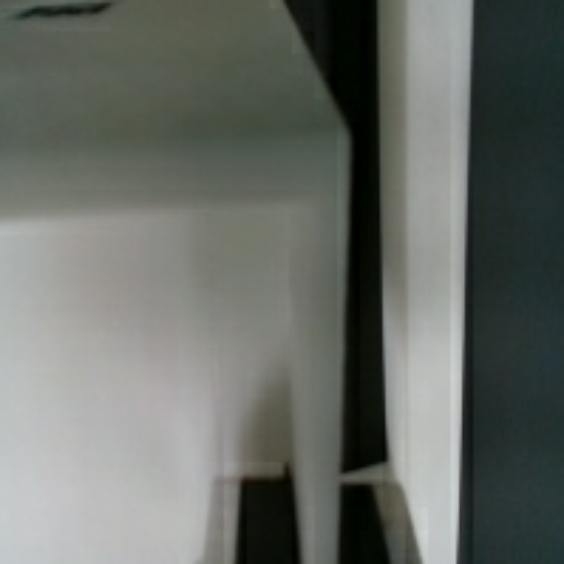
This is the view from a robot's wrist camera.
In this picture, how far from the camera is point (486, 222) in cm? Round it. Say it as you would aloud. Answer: eighteen centimetres
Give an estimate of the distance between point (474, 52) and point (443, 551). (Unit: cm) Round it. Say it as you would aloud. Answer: eleven centimetres
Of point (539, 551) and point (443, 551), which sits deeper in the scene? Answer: point (539, 551)
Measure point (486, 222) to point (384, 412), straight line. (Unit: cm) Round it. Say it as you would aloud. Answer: six centimetres
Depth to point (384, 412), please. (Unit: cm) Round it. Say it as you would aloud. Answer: twenty centimetres
